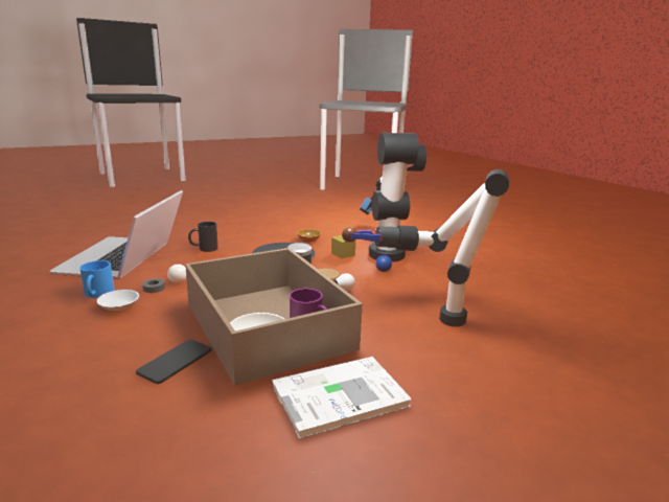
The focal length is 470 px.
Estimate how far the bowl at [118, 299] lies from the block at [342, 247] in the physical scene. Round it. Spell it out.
Seventy-two centimetres
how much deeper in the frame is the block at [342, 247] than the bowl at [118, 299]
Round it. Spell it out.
Thirty-four centimetres
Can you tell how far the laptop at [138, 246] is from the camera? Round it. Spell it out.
One hundred forty-six centimetres
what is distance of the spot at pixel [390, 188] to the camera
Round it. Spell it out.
One hundred fifty-five centimetres
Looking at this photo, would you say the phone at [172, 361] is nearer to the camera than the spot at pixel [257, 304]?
Yes
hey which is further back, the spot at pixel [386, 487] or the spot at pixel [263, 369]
The spot at pixel [263, 369]
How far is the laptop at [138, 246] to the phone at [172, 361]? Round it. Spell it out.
Fifty-seven centimetres
